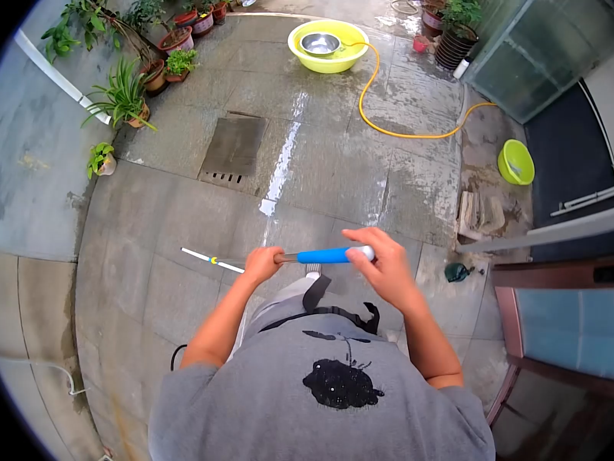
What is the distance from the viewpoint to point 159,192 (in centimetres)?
152.1

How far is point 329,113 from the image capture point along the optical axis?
157.6cm

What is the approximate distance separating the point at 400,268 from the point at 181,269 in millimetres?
1521

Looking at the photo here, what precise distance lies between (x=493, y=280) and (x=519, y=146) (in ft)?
3.940

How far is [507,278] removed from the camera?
1.289m

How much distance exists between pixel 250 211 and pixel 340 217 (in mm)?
582

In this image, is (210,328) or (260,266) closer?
(210,328)

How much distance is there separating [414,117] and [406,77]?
0.486m

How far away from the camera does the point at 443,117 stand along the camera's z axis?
5.071 feet

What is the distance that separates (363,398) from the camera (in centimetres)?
21.4

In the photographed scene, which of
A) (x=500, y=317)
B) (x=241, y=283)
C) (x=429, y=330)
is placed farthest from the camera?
(x=500, y=317)

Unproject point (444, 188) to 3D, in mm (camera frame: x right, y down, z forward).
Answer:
(978, -293, 1459)

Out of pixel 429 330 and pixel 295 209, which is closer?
pixel 429 330

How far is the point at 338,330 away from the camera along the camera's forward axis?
353mm

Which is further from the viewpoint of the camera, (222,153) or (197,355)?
(222,153)

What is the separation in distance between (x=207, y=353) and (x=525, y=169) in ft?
7.822

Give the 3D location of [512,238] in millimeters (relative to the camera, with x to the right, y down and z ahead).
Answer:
(1673, 95, 1383)

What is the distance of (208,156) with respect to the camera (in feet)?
5.224

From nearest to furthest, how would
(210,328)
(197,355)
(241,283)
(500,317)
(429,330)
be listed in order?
(429,330)
(197,355)
(210,328)
(241,283)
(500,317)

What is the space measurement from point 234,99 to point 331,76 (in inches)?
32.47

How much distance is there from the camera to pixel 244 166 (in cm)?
154.2

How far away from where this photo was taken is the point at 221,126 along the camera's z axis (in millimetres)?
1603

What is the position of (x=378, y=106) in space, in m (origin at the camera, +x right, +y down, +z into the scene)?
(0.534, -0.942, 1.566)
